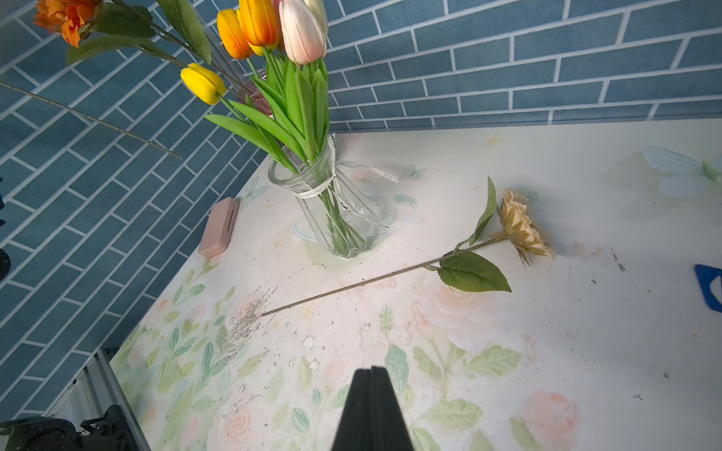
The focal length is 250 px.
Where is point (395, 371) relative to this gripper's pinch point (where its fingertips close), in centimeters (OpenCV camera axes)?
(3.9, 11.4, 23.0)

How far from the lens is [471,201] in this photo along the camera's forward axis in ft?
1.355

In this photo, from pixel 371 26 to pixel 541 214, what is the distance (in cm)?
41.3

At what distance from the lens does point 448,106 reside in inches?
20.30

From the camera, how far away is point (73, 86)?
50.5 cm

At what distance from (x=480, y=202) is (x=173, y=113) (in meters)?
0.743

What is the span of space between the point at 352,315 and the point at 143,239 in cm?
60.5

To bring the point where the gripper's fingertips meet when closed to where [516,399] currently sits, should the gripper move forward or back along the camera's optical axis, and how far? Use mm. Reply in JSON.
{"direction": "forward", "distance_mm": 170}

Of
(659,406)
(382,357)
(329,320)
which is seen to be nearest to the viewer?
(659,406)

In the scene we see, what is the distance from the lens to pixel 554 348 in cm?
27.4

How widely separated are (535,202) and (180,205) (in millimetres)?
815

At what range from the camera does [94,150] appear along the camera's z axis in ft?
1.783

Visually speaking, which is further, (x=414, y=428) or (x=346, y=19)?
(x=346, y=19)

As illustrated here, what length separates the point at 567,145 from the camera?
0.396 meters

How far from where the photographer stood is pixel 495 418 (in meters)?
0.264

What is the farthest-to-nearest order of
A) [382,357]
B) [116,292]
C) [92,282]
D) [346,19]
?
[116,292], [92,282], [346,19], [382,357]

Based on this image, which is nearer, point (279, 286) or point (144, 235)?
point (279, 286)

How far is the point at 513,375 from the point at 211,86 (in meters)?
0.465

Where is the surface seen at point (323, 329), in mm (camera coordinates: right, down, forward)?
(-65, 140, 399)

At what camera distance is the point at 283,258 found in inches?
20.61

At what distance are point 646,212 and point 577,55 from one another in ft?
0.740

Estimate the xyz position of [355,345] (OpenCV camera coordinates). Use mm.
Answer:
(-13, 149, 365)

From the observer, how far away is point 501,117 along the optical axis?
48.4 cm

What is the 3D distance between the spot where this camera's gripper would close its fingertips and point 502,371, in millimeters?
258

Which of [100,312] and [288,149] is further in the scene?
[100,312]

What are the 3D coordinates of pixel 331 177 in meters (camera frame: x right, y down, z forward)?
(-0.045, -0.072, 0.348)

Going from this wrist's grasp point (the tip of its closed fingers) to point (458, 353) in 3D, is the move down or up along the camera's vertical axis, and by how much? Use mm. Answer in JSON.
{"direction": "down", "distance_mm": 84}
